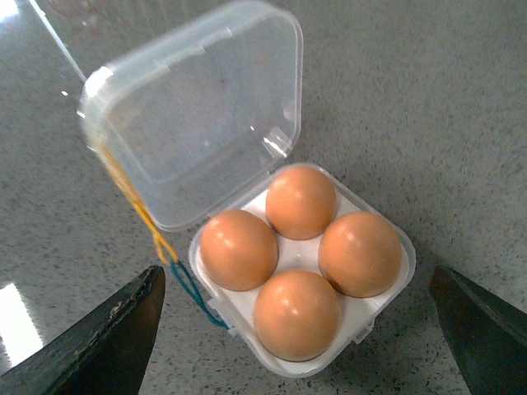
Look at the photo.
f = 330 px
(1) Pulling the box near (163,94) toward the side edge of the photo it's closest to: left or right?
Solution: left
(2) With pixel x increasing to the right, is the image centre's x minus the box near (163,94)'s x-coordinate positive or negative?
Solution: positive
